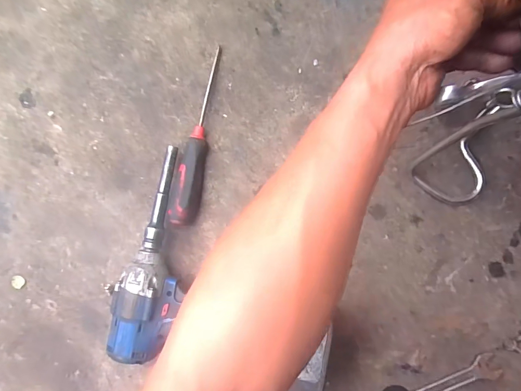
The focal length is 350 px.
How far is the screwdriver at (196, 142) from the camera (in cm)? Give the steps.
Edge pixels: (218, 46), (182, 226)
Physical span across the view ≈ 22.9 cm
Span in pixels = √((218 - 182)² + (226 - 46)²) = 184 px
Depth = focal length × physical span / span in pixels = 350 × 22.9 / 184 = 43.6 cm
